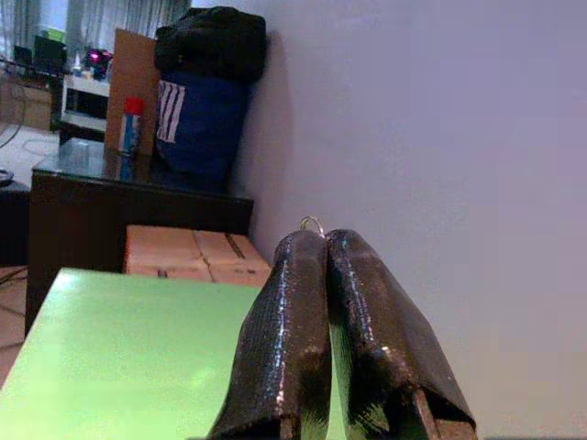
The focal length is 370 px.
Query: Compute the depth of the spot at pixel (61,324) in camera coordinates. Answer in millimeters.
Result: Roughly 448 mm.
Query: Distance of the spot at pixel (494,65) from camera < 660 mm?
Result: Yes.
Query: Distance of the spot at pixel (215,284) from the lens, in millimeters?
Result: Roughly 663 mm.
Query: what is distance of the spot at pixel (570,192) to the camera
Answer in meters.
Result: Roughly 0.360 m.
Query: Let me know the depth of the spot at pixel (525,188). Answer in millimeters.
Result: Roughly 398 mm.
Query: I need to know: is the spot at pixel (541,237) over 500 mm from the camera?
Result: No.
